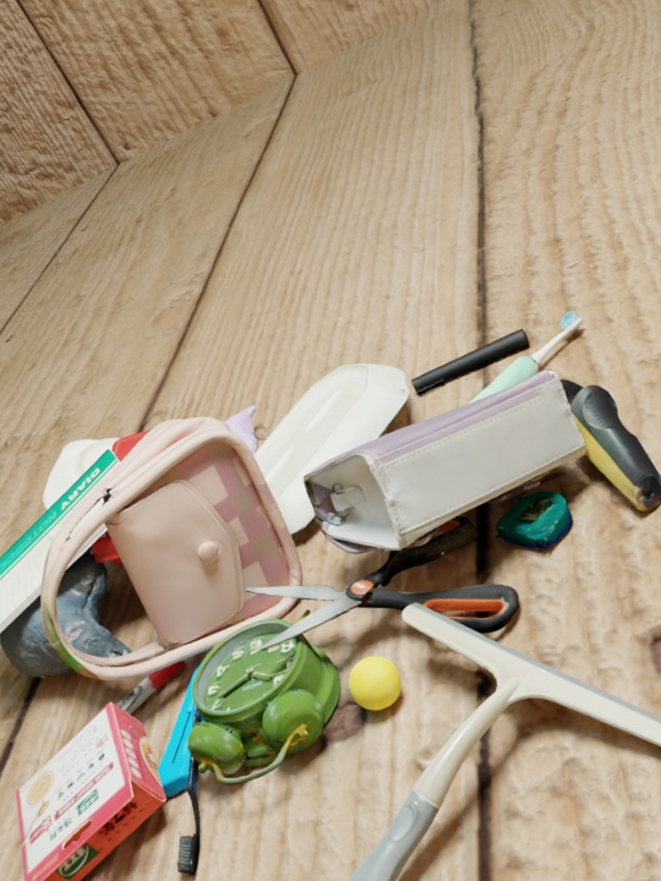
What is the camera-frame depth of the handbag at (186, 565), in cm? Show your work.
Edge pixels: (40, 613), (276, 502)
Actual size across the line of sight: about 22.7 cm
Size in the image = sqrt((276 - 40)^2 + (613 - 502)^2) = 261 px
Focal length: about 1120 px
Depth = focal length * actual size / size in the image = 1120 * 22.7 / 261 = 97.4 cm
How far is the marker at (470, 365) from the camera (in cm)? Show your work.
Edge pixels: (413, 388), (527, 337)
Actual size across the line of sight: about 13.3 cm
Size in the image = sqrt((527 - 413)^2 + (388 - 337)^2) = 125 px
Depth = focal length * actual size / size in the image = 1120 * 13.3 / 125 = 119.2 cm
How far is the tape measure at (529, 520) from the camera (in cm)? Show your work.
Edge pixels: (496, 521), (572, 521)
Actual size across the line of sight: about 6.3 cm
Size in the image = 572 - 496 = 76 px
Depth = focal length * actual size / size in the image = 1120 * 6.3 / 76 = 92.8 cm
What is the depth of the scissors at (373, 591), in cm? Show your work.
Edge pixels: (249, 590), (462, 518)
Actual size across the line of sight: about 18.3 cm
Size in the image = sqrt((462 - 249)^2 + (590 - 518)^2) = 225 px
Depth = focal length * actual size / size in the image = 1120 * 18.3 / 225 = 91.1 cm
